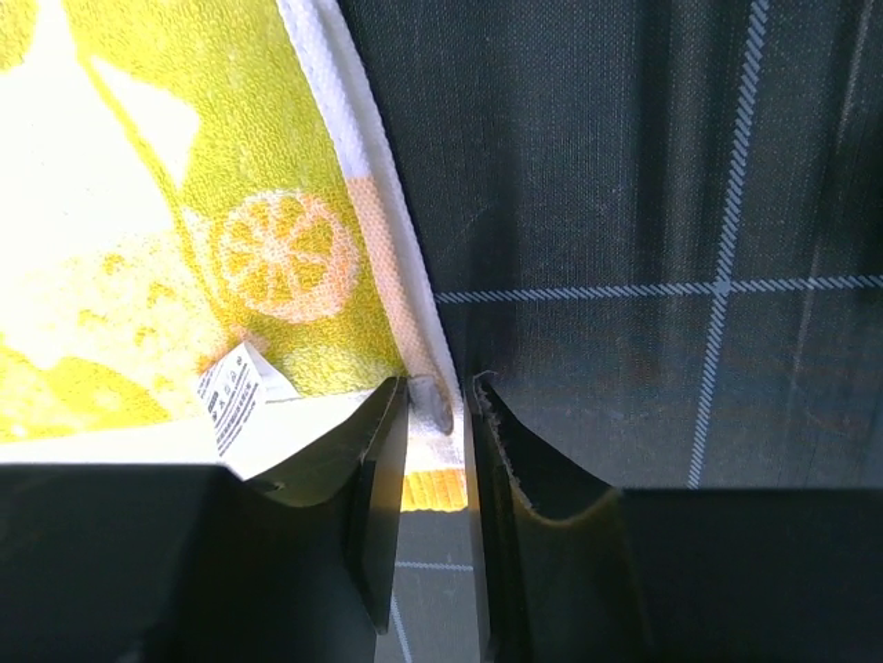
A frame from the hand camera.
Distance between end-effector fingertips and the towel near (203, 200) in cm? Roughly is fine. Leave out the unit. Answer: 8
